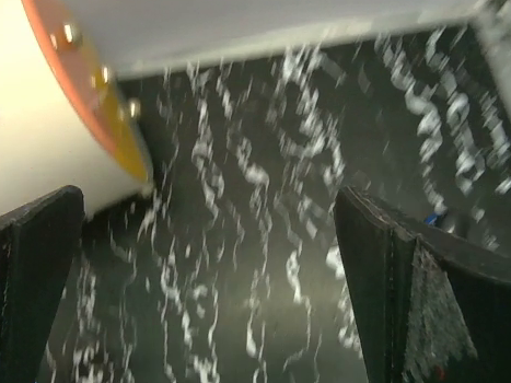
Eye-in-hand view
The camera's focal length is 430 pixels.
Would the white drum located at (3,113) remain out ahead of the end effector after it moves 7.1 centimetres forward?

yes

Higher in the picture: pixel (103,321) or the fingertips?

the fingertips

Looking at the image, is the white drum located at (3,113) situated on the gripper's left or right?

left

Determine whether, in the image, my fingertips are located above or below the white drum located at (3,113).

below

